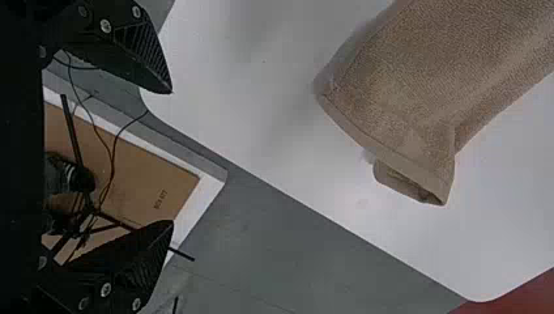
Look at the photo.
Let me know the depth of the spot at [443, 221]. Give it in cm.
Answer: 37
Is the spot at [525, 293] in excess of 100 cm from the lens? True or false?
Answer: True.
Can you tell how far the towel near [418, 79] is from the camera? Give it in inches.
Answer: 9
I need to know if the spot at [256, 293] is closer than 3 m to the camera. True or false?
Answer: True.
